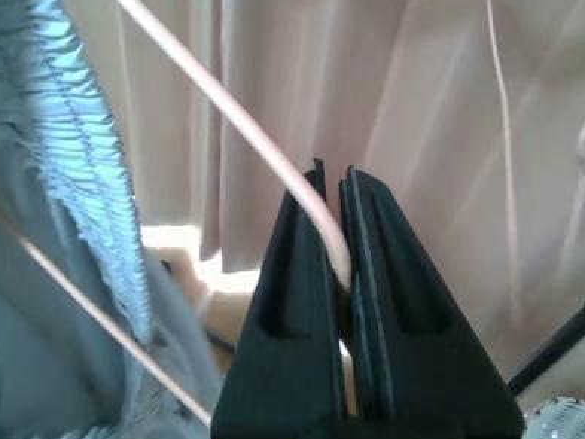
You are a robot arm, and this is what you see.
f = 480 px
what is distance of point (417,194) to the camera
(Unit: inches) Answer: 29.4
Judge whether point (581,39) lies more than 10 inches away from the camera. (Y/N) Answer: Y
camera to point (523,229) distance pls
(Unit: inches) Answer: 27.9
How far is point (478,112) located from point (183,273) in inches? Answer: 32.1
